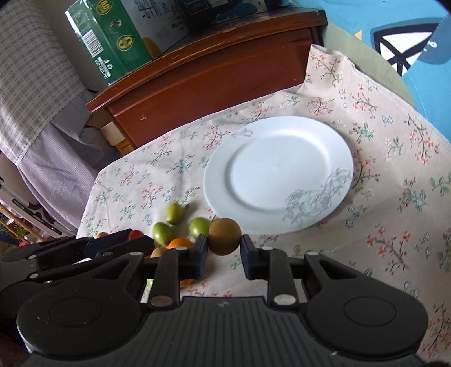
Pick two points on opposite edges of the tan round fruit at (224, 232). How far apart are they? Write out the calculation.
True span ≈ 2.7 cm
Edges: (223, 255), (225, 218)
Apparent span = √((225 - 223)² + (255 - 218)²) = 37 px
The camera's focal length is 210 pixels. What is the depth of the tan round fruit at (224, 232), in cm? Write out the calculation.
Distance from the camera = focal length · true span / apparent span = 210 · 2.7 / 37 = 15.3 cm
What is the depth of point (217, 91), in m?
0.37
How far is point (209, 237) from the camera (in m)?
0.14
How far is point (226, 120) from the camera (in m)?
0.39
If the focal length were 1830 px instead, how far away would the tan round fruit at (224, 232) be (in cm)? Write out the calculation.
Distance from the camera = focal length · true span / apparent span = 1830 · 2.7 / 37 = 133.5 cm
